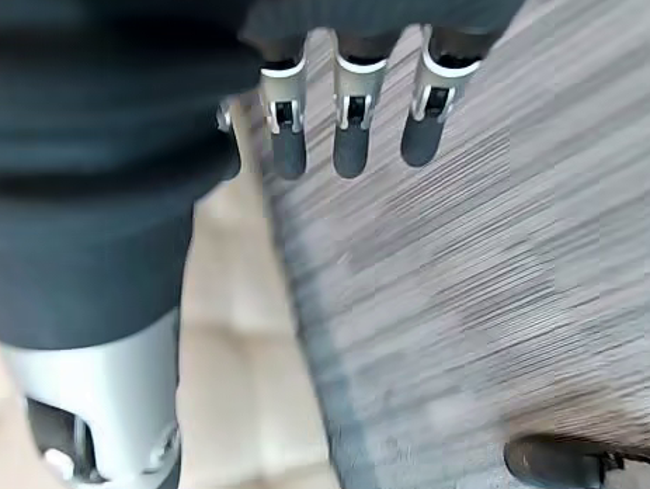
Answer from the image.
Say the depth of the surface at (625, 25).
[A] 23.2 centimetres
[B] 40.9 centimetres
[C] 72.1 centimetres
[C] 72.1 centimetres
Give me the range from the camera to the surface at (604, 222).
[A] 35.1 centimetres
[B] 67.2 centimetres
[B] 67.2 centimetres
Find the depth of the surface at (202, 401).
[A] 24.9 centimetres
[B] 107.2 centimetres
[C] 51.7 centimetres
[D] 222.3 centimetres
[C] 51.7 centimetres
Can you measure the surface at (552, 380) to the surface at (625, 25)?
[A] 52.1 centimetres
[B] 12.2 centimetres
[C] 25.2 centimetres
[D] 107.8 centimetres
[A] 52.1 centimetres
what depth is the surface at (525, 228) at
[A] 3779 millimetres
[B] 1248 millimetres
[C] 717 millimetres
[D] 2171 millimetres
[C] 717 millimetres
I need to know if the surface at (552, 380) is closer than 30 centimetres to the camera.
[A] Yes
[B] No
[B] No
